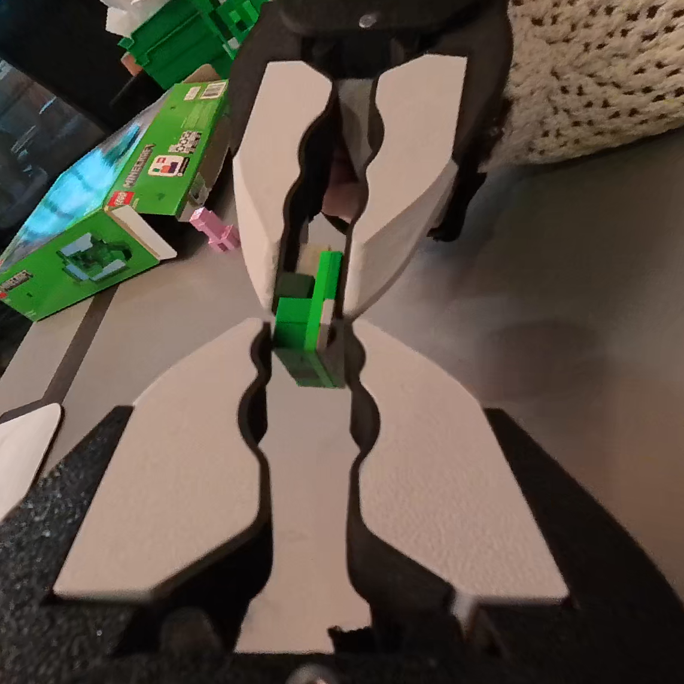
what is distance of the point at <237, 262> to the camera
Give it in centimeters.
about 39.7 centimeters

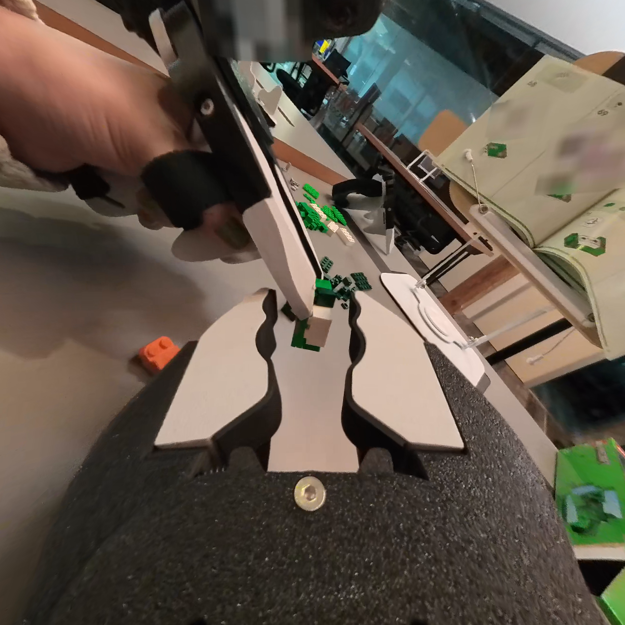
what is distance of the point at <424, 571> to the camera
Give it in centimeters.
about 4.1 centimeters

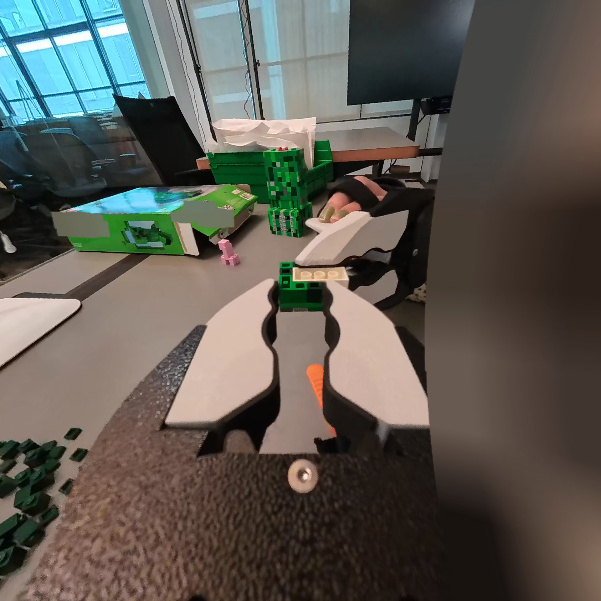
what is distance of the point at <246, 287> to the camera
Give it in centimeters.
about 35.6 centimeters

